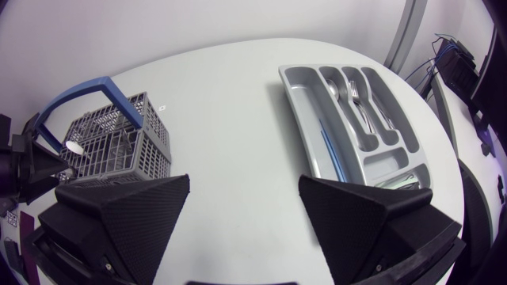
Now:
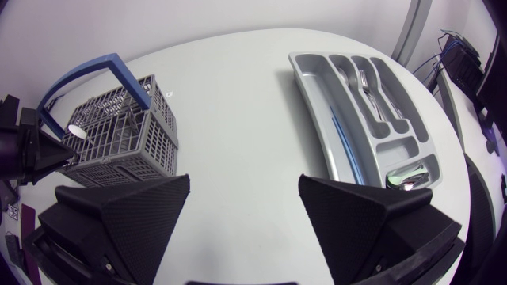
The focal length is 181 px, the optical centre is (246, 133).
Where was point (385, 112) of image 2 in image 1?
[375, 123]
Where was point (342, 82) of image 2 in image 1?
[331, 95]
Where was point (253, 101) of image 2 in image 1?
[243, 115]
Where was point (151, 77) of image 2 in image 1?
[144, 94]
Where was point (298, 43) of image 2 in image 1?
[289, 54]
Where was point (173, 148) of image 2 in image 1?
[166, 163]
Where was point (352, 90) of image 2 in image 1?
[341, 102]
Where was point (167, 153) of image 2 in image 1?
[160, 168]
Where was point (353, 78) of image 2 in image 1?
[343, 90]
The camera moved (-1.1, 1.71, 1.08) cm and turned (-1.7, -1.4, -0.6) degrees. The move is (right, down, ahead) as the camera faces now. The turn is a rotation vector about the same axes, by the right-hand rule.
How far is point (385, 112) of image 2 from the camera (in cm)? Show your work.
Same point in image 1: (375, 123)
Lens distortion: too large to triangulate
Depth ≈ 31.7 cm
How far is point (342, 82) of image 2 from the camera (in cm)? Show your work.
Same point in image 1: (331, 95)
Lens distortion: too large to triangulate
Depth ≈ 30.8 cm
